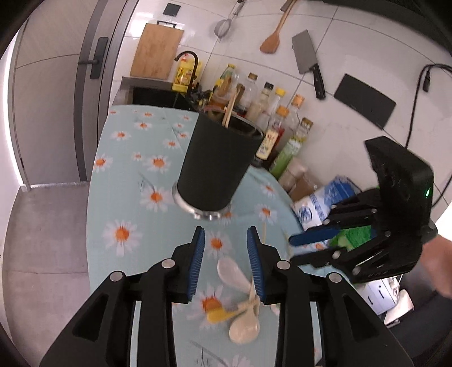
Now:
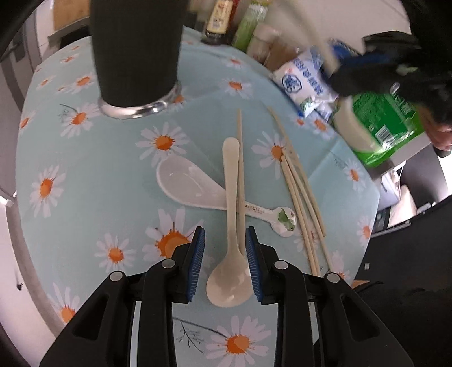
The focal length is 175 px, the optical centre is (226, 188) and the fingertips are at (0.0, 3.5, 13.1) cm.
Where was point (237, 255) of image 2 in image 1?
[252, 316]
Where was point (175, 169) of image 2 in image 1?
[226, 265]
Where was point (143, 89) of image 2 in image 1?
[206, 198]
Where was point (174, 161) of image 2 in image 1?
[225, 260]
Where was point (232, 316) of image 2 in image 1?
[235, 355]
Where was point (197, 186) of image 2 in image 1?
[235, 276]
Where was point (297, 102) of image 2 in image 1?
[306, 229]
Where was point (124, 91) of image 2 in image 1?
[194, 191]
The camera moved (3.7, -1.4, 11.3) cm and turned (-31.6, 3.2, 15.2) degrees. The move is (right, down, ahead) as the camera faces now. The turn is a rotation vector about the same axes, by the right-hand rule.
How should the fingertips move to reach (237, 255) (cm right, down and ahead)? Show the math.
Same point in image 1: (252, 316)
Lens distortion: too large to triangulate
Estimated depth ≈ 13.6 cm
Right of the camera ≈ 0.9 cm
Down from the camera ≈ 5.5 cm
Offset = (right, down, depth) - fingertips = (0.9, 5.5, 13.6) - (0.0, 3.5, 13.1) = (0.9, 2.0, 0.5) cm
Between the fingers? no
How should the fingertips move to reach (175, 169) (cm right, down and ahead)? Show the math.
Same point in image 1: (226, 265)
Lens distortion: too large to triangulate
Estimated depth ≈ 13.3 cm
Right of the camera = (x - centre x) · depth / focal length = (175 - 226) · 13.3 / 175 = -3.9 cm
Down from the camera = (y - centre y) · depth / focal length = (169 - 188) · 13.3 / 175 = -1.4 cm
Offset = (right, down, depth) - fingertips = (-3.9, -1.4, 13.3) - (0.0, 3.5, 13.1) = (-3.9, -4.9, 0.2) cm
Between the fingers? no
